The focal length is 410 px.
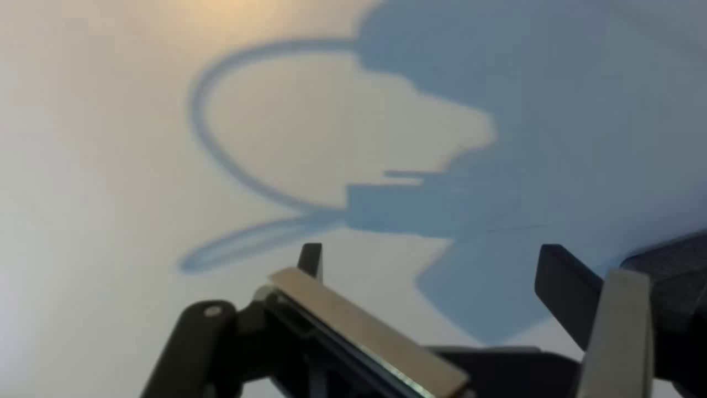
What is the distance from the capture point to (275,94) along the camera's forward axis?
227 mm

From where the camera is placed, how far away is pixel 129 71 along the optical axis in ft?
0.730

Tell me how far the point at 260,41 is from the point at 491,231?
0.180m

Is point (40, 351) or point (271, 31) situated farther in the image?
point (40, 351)

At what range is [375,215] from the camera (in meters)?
0.259

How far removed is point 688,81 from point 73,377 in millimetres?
470

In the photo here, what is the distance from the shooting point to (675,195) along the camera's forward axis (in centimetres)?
24.7

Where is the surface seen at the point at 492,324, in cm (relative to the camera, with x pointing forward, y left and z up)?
(30.0, -10.1, -9.2)

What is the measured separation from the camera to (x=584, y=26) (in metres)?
0.205

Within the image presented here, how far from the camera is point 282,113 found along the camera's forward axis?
23.2 centimetres

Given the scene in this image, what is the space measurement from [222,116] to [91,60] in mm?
73

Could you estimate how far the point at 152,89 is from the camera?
0.227m

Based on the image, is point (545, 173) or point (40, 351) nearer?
point (545, 173)

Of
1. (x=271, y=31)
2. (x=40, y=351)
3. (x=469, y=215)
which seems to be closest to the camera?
(x=271, y=31)

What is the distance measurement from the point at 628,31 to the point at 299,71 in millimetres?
170

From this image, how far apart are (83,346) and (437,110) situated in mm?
318

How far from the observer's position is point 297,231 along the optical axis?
0.266 meters

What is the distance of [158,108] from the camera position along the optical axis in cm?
23.2

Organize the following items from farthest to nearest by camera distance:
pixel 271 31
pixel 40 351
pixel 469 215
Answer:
pixel 40 351, pixel 469 215, pixel 271 31

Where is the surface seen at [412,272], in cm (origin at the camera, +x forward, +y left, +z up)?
(27.9, -3.9, -5.0)

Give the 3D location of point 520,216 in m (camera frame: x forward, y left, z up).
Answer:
(0.257, -0.104, -0.010)

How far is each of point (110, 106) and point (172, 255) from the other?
0.103 m
